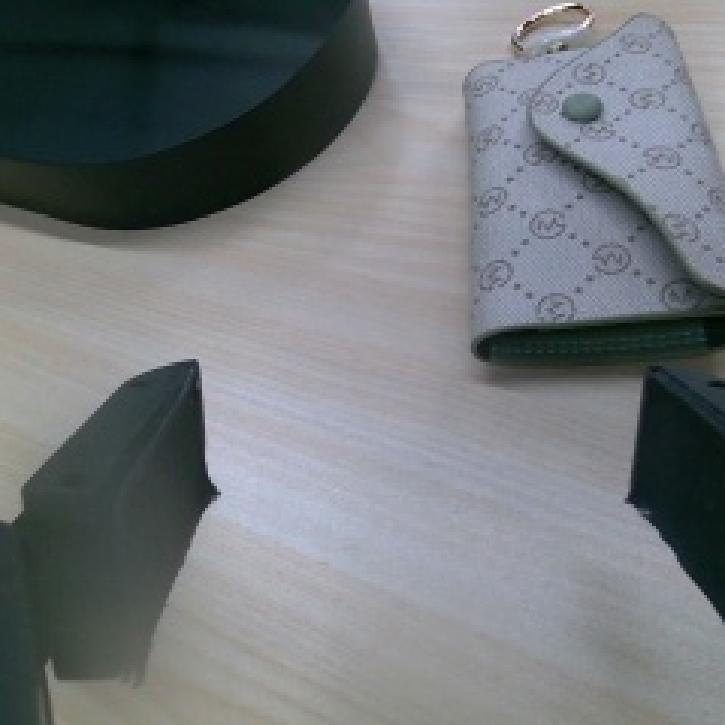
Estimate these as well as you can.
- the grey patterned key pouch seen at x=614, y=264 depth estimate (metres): 0.152
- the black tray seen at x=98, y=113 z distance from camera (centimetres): 26.7
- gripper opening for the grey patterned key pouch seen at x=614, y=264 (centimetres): 6.1
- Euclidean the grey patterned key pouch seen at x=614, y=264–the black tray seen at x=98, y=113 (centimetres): 21.7
